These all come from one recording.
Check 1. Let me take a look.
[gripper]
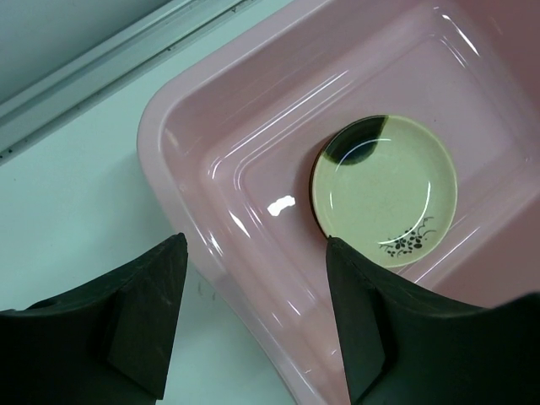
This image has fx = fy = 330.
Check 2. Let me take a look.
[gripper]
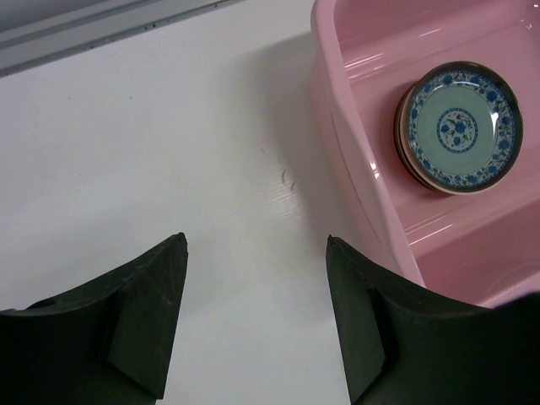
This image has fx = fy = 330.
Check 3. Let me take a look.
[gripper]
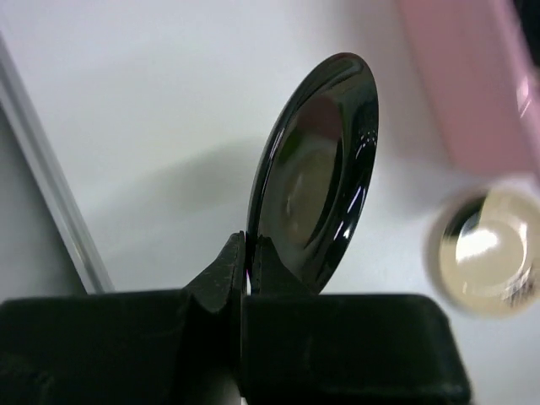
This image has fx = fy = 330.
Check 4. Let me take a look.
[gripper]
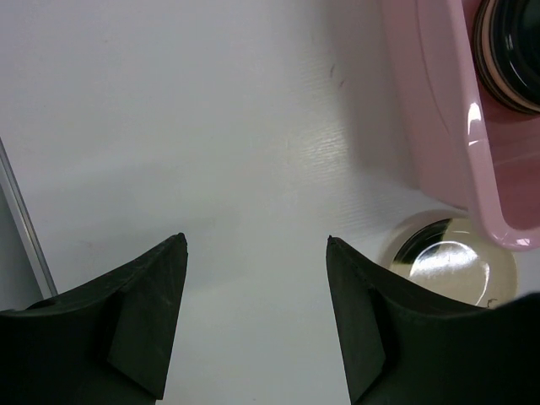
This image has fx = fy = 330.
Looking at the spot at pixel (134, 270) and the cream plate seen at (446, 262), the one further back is the cream plate seen at (446, 262).
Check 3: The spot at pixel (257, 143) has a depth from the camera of 0.367 meters.
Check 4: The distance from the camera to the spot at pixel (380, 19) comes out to 0.340 meters.
